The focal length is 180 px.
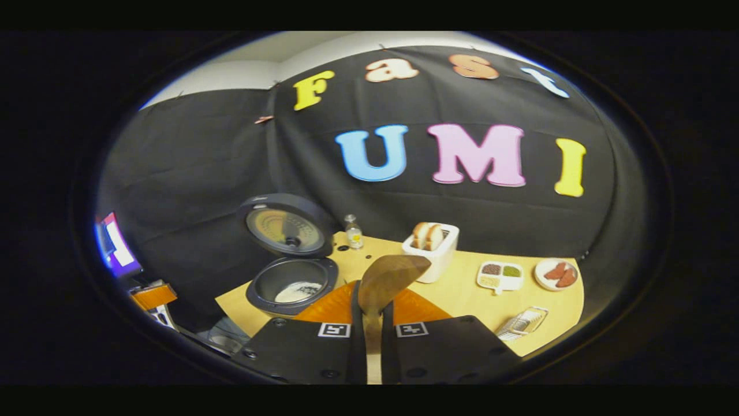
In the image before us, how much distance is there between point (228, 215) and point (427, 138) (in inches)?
47.23

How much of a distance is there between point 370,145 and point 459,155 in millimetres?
348

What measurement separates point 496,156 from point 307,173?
0.843m

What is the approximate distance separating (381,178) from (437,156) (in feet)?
0.846

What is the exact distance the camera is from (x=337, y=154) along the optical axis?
73.5cm

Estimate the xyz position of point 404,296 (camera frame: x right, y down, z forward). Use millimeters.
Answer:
(25, 61, 112)

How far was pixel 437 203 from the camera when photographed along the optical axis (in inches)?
25.16

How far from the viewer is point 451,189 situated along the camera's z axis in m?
0.584

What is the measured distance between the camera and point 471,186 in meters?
0.538

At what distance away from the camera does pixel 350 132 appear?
0.647m

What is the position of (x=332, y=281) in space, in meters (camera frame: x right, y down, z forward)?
(-0.083, 0.148, 0.360)

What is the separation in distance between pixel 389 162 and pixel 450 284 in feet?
1.815

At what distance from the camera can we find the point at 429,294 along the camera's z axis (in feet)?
1.524

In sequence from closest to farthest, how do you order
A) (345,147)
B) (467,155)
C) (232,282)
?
(467,155), (345,147), (232,282)

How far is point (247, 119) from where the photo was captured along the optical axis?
2.238 ft

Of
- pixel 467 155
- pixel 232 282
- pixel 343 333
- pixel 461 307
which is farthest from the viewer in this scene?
pixel 232 282

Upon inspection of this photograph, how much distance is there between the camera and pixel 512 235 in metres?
0.515

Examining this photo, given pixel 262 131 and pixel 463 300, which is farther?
pixel 262 131

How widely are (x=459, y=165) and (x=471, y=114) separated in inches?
9.30

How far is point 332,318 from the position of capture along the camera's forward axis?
0.084 m

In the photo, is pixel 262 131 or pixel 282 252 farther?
pixel 262 131

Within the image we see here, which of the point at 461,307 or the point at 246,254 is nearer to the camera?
the point at 461,307

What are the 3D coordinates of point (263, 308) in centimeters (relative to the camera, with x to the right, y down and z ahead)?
(-22.1, 20.4, 26.1)
